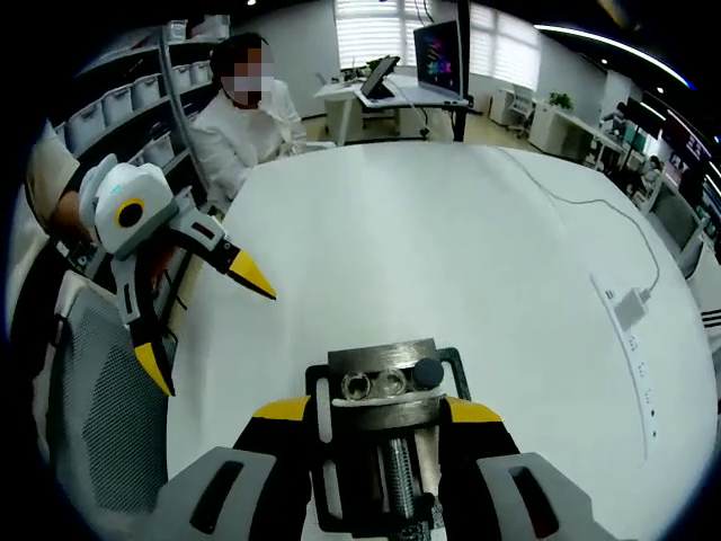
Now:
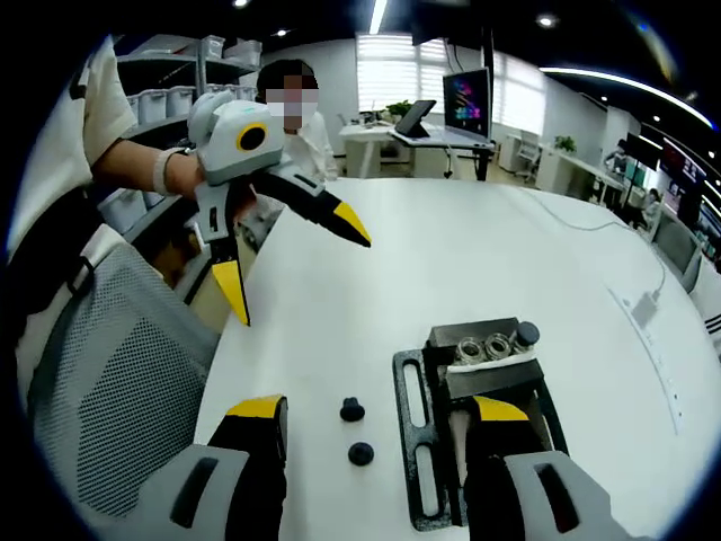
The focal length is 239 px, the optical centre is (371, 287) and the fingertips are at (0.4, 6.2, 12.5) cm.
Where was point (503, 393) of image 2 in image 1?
[393, 432]
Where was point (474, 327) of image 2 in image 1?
[378, 353]
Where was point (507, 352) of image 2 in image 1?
[404, 388]
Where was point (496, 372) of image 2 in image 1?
[385, 409]
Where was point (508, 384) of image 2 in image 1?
[399, 424]
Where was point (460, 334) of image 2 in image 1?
[356, 362]
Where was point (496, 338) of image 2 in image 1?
[393, 373]
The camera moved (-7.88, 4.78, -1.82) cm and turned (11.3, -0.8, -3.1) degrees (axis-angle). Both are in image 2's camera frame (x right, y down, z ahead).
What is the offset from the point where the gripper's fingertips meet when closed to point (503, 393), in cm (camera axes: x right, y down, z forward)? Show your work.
Same point in image 1: (393, 432)
Lens distortion: noticeable, but triangulation still works here
Corrected for the turn = (393, 432) rotated by (-11.3, 0.8, 3.1) degrees = (390, 508)
Disparity in y = 508 − 393 = 115 px
Pixels from centre = 508 − 287 = 221 px
Depth = (focal length × move down − pixels from centre × move ahead) / disparity = (239 × 4.78 − 221 × (-1.82)) / 115 = (1142.42 − (-402.22)) / 115 = 1544.64 / 115 = 13.4 cm
Right of the camera ≈ 9.0 cm
Down from the camera ≈ 7.3 cm
From the fingertips = (right, down, depth) − fingertips = (9.0, 7.3, 13.4) − (0.4, 6.2, 12.5) = (8.6, 1.1, 0.9) cm
Between the fingers? no
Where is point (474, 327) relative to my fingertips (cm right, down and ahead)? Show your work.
Same point in image 1: (378, 353)
Lens distortion: too large to triangulate
Estimated depth ≈ 17.3 cm
Right of the camera ≈ 8.1 cm
Down from the camera ≈ 3.1 cm
From the fingertips = (right, down, depth) − fingertips = (8.1, 3.1, 17.3) − (0.4, 6.2, 12.5) = (7.7, -3.1, 4.8) cm
Between the fingers? no
